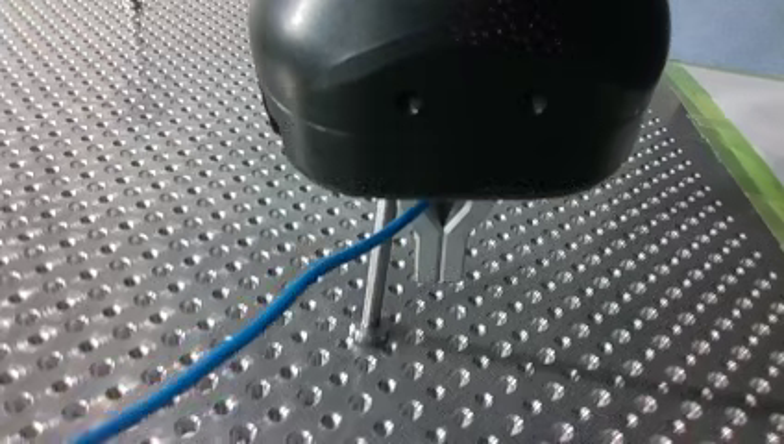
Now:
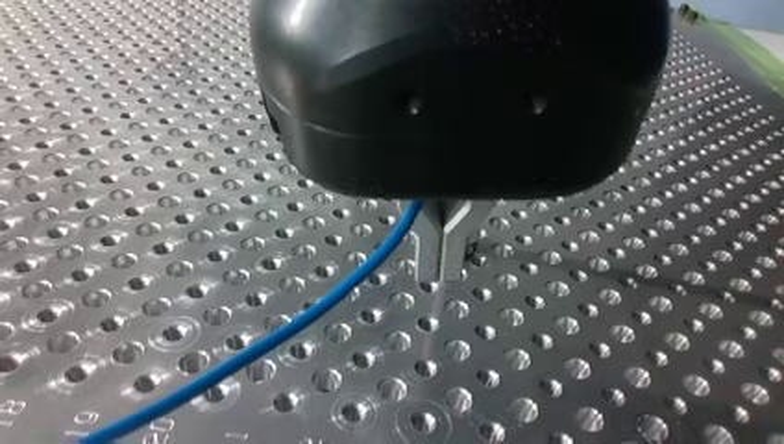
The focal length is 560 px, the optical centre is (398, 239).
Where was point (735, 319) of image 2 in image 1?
[622, 407]
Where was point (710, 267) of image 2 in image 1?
[609, 350]
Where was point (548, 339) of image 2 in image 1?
[444, 437]
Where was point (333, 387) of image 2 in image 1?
out of view
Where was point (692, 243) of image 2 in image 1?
[596, 324]
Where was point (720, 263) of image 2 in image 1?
[618, 346]
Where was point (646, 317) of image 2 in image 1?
[539, 408]
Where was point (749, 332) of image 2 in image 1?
[634, 421]
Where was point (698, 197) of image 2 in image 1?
[610, 270]
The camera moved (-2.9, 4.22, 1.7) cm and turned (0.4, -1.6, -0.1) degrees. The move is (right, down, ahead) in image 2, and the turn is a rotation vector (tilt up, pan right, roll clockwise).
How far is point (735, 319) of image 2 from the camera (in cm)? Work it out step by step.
Same point in image 1: (622, 407)
Lens distortion: small
Corrected for the turn = (622, 407) rotated by (-0.4, 1.6, 0.1) degrees = (641, 414)
Shift in y = 414 − 319 = 95 px
Pixels from centre = 414 − 239 = 175 px
Depth = (focal length × move down − pixels from centre × move ahead) / shift = (560 × 4.22 − 175 × 1.7) / 95 = (2363.2 − 297.5) / 95 = 2065.7 / 95 = 21.7 cm
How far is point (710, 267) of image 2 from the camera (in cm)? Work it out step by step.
Same point in image 1: (609, 350)
Lens distortion: small
Corrected for the turn = (609, 350) rotated by (-0.4, 1.6, 0.1) degrees = (627, 356)
Shift in y = 356 − 267 = 89 px
Pixels from centre = 356 − 239 = 117 px
Depth = (focal length × move down − pixels from centre × move ahead) / shift = (560 × 4.22 − 117 × 1.7) / 89 = (2363.2 − 198.9) / 89 = 2164.3 / 89 = 24.3 cm
